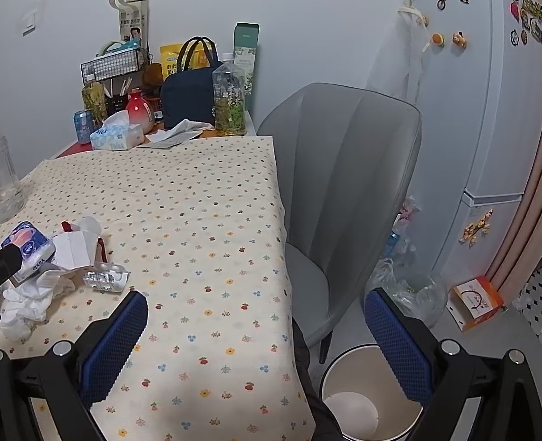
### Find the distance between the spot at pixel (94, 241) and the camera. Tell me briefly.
Looking through the camera, the spot at pixel (94, 241) is about 27.7 cm away.

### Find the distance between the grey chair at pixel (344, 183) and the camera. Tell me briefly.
Looking through the camera, the grey chair at pixel (344, 183) is about 63.4 cm away.

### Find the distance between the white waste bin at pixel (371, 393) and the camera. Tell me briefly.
Looking through the camera, the white waste bin at pixel (371, 393) is about 62.5 cm away.

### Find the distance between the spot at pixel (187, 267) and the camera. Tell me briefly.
Looking through the camera, the spot at pixel (187, 267) is about 31.5 cm away.

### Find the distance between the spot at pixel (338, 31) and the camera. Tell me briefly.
Looking through the camera, the spot at pixel (338, 31) is about 93.4 cm away.

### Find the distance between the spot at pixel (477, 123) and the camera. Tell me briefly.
Looking through the camera, the spot at pixel (477, 123) is about 70.6 cm away.

